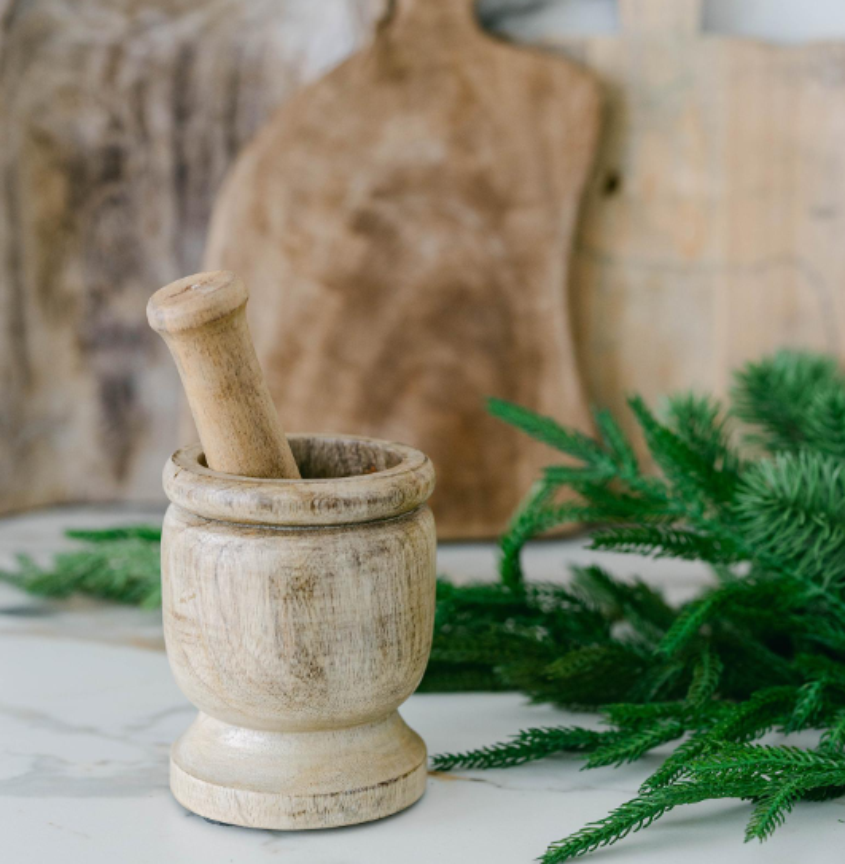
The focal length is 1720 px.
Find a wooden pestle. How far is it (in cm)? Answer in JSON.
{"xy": [221, 374], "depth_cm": 61.5}
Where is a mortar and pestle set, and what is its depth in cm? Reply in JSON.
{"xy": [287, 591], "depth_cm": 58.9}
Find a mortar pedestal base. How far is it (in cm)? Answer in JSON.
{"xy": [298, 772], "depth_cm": 61.5}
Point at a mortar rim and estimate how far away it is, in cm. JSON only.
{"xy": [303, 494], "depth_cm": 58.4}
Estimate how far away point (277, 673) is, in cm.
59.3
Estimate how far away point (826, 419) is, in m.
0.776
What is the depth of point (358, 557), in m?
0.593
